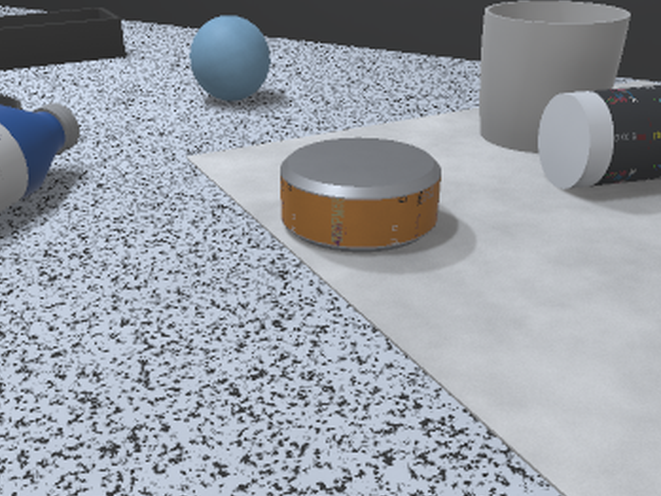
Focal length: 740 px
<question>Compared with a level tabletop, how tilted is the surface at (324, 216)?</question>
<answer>approx. 90 degrees</answer>
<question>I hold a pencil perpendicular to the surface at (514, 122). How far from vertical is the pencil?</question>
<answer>approx. 83 degrees</answer>
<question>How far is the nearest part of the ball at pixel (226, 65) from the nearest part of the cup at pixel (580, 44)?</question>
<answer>approx. 18 cm</answer>
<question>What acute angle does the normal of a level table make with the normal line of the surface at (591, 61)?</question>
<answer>approx. 88 degrees</answer>
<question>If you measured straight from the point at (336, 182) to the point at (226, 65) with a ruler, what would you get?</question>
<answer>approx. 27 cm</answer>
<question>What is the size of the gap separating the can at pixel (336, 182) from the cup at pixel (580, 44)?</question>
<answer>approx. 12 cm</answer>
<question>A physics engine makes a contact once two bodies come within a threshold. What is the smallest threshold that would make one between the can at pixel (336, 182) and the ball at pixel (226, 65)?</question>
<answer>approx. 20 cm</answer>
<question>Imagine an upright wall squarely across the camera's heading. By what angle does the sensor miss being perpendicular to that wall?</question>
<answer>approx. 64 degrees</answer>
